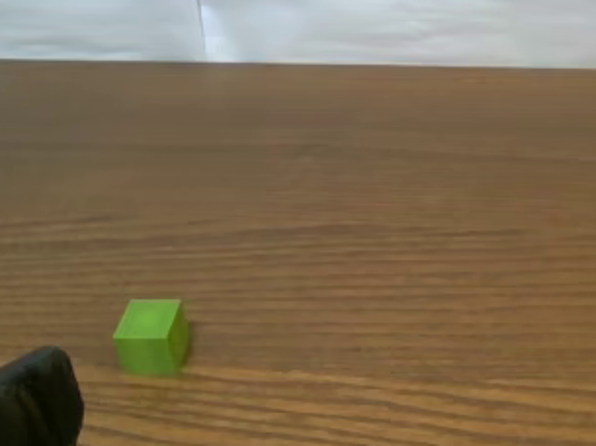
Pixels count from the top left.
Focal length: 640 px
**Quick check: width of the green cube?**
roughly 0.035 meters

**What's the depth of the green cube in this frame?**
Depth: 0.310 meters.

